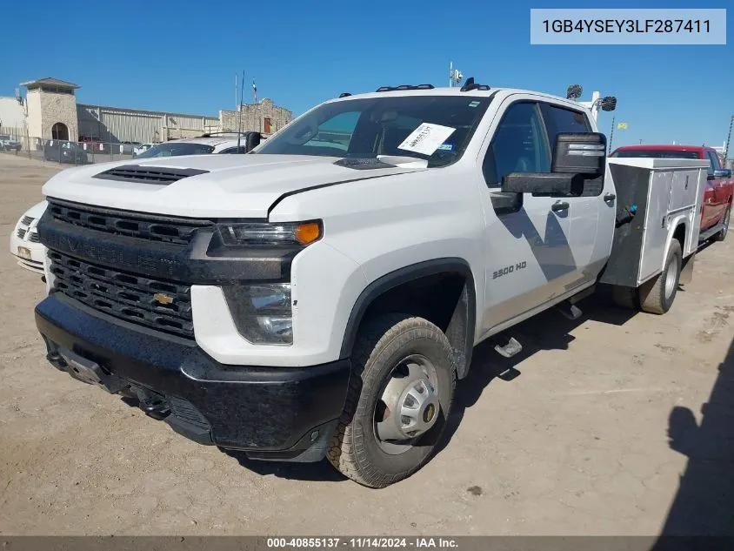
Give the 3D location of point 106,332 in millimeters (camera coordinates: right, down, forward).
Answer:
(-1141, 248, 2509)

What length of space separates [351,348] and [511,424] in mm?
1698

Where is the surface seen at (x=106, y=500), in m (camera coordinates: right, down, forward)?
(-1.23, 1.06, 2.70)

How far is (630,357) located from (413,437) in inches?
112

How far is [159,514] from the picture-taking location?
103 inches

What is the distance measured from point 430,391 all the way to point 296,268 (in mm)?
1095

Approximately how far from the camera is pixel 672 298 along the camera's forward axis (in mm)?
6385

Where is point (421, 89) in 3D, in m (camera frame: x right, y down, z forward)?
(0.38, -1.30, 3.99)

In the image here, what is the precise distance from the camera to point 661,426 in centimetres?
363

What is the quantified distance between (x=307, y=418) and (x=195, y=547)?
0.81m

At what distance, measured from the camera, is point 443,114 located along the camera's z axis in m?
3.48

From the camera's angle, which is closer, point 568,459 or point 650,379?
point 568,459

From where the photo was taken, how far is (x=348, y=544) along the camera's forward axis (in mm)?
2488

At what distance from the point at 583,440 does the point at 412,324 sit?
4.84ft

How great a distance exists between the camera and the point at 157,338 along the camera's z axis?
237cm

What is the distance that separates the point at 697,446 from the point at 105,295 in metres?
3.37

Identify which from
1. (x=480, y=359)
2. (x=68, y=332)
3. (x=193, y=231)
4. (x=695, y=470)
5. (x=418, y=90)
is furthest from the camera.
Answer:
(x=480, y=359)

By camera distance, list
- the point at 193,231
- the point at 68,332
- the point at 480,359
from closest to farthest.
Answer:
the point at 193,231 → the point at 68,332 → the point at 480,359

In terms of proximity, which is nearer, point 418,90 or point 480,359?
point 418,90

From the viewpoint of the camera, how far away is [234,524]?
2.58 meters

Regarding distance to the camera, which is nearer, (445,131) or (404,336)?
(404,336)

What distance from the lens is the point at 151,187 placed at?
2441 millimetres

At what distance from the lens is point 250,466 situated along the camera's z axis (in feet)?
10.0
